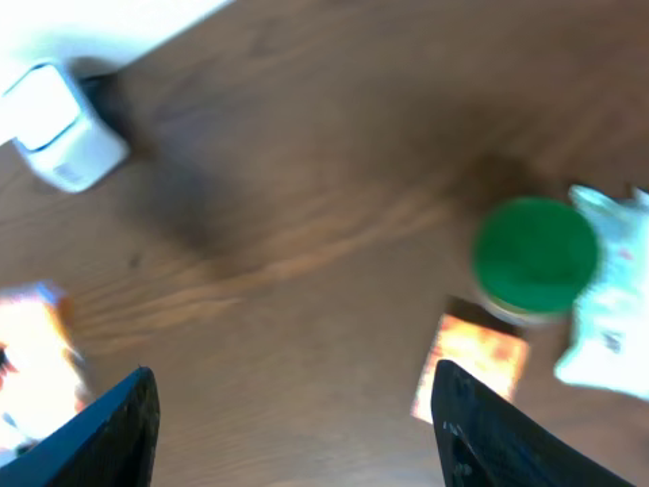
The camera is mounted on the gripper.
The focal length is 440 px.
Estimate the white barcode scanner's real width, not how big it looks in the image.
9.6 centimetres.
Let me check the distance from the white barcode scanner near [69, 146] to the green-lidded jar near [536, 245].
45.1 centimetres.
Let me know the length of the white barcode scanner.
13.7 centimetres.
